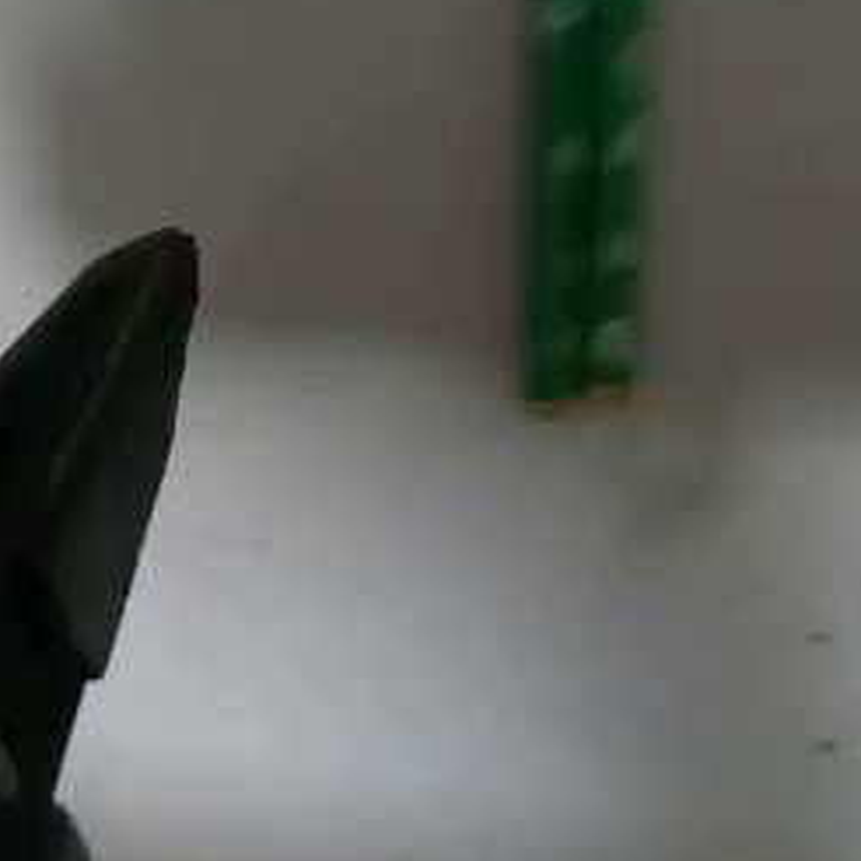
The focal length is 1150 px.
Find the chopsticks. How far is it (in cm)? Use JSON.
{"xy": [589, 57], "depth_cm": 13.7}
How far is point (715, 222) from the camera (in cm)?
14.6
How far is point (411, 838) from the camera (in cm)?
16.4
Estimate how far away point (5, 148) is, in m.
0.14
